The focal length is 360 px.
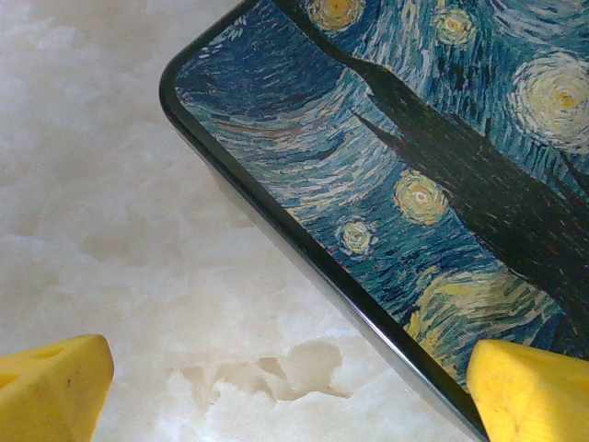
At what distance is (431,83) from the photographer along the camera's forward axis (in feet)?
0.366

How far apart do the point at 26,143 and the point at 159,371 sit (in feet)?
0.447

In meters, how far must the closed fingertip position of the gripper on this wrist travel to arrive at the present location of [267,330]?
0.085

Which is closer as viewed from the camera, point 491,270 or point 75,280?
point 491,270

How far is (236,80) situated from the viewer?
4.42 inches

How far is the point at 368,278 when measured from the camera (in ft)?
0.328

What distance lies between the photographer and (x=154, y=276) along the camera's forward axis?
17.8cm

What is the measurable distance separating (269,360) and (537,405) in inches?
4.79

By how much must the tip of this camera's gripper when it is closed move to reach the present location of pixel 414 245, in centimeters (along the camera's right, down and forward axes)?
(3.5, -2.8, 0.9)

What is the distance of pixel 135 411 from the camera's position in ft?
0.551

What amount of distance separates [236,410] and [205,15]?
0.208 meters

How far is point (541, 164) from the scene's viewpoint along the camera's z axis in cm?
10.7

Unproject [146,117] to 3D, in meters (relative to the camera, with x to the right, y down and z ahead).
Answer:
(-0.075, -0.056, 0.191)

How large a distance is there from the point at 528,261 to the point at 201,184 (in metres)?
0.144

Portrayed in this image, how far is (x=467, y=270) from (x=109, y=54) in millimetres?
205

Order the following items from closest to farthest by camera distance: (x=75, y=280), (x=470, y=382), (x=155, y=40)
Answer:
(x=470, y=382) → (x=75, y=280) → (x=155, y=40)

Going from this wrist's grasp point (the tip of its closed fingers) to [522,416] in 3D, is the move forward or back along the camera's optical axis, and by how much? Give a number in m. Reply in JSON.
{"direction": "back", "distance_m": 0.018}

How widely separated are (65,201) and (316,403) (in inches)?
6.29

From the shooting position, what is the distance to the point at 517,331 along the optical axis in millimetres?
99

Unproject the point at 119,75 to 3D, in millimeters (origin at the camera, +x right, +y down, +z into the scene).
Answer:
(-92, -81, 194)

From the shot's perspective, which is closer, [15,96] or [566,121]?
[566,121]

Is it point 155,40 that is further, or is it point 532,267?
point 155,40

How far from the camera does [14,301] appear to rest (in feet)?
0.572

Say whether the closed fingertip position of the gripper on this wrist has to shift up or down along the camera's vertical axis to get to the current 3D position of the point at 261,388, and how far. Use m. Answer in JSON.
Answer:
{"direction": "down", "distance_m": 0.044}

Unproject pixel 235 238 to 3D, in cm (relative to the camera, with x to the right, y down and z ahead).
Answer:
(-2.7, 0.7, 18.2)

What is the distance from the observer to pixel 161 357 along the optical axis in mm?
172

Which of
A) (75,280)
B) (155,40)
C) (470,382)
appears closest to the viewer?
(470,382)
